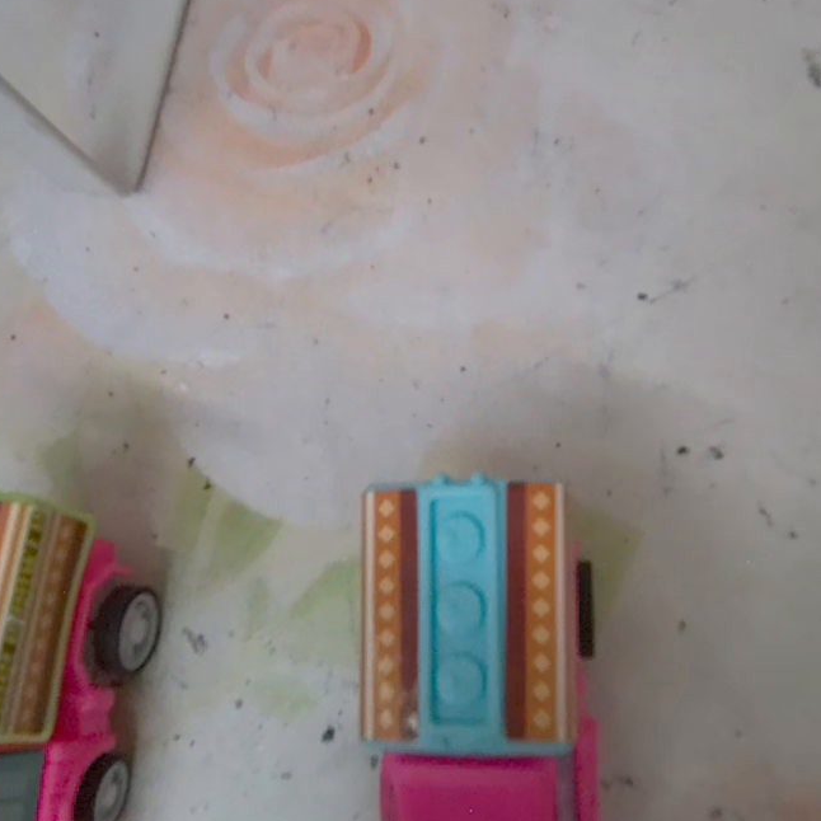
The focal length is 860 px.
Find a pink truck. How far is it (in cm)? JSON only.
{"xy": [474, 575], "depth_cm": 9.8}
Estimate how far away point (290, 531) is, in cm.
13.8
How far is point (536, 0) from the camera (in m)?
0.150
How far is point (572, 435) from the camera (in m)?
0.134
